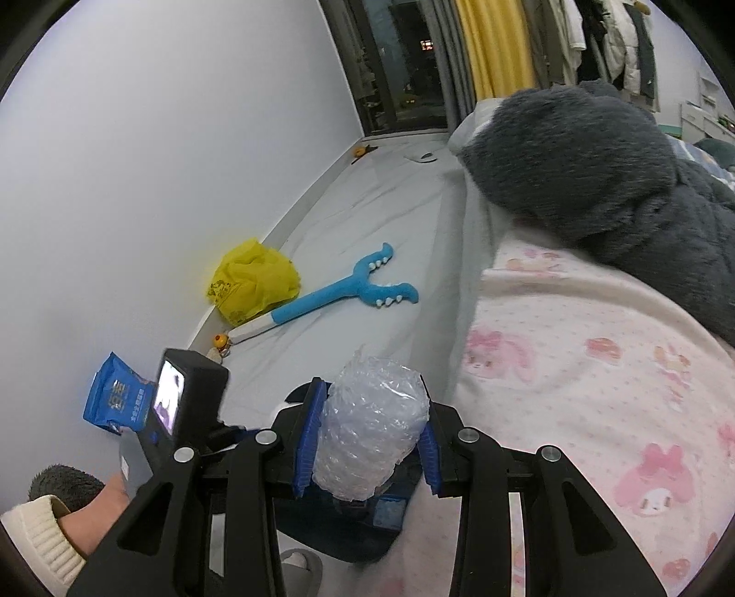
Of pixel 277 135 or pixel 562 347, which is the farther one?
pixel 277 135

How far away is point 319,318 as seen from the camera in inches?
35.05

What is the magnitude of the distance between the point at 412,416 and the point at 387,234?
105.8 centimetres

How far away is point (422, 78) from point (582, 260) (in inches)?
88.01

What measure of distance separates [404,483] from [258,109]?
1.47 metres

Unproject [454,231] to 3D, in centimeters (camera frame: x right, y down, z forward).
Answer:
(32.8, -29.4, 99.6)

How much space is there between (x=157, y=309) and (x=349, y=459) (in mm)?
915

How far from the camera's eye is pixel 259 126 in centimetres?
101.3

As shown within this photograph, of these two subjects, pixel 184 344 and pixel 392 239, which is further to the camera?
pixel 392 239

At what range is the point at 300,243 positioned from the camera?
123.0 cm

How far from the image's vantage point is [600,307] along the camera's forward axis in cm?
16.8

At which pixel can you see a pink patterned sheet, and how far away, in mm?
[573, 367], 149 mm

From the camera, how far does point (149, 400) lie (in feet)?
1.93

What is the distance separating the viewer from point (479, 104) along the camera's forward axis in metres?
0.79

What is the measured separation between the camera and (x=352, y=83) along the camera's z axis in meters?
1.68

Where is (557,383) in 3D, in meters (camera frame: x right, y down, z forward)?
(0.123, 0.048, 0.148)

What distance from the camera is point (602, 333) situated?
15.4cm

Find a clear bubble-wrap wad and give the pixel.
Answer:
(372,427)

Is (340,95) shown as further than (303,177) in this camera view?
Yes

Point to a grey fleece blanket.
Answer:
[597, 160]

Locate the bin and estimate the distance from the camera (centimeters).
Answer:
(340, 527), 44.9 centimeters
